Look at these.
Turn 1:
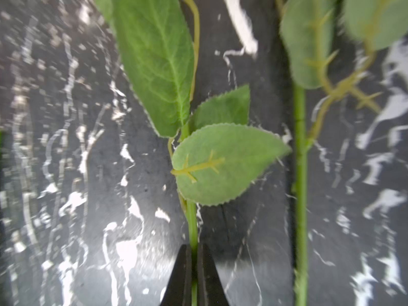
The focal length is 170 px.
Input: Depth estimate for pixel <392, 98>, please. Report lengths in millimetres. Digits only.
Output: 100
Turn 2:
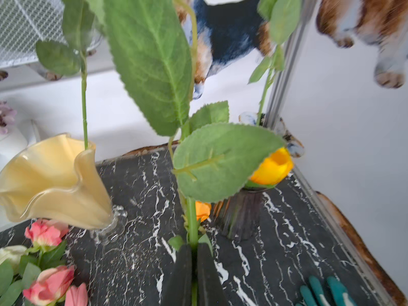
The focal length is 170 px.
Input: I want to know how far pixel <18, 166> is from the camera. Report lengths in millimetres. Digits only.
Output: 264
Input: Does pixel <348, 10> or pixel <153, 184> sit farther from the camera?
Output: pixel <153, 184>
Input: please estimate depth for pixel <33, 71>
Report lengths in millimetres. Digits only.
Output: 371
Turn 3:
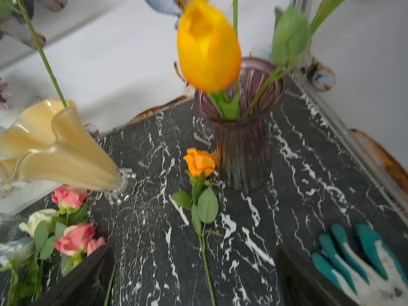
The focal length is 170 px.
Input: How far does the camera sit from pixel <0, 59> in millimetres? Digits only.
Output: 372
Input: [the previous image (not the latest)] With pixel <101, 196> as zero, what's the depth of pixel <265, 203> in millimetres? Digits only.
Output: 113
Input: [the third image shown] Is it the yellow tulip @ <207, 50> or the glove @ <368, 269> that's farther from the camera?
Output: glove
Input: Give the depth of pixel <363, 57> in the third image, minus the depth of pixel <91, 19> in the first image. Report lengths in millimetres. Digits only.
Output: 222
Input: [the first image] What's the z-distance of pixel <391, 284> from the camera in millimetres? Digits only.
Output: 105
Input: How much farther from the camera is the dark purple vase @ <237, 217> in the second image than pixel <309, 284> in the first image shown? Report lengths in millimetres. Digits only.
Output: 205
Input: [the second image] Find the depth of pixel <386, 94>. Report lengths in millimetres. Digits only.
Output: 302
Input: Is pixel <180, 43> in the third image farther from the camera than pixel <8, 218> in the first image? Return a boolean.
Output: False
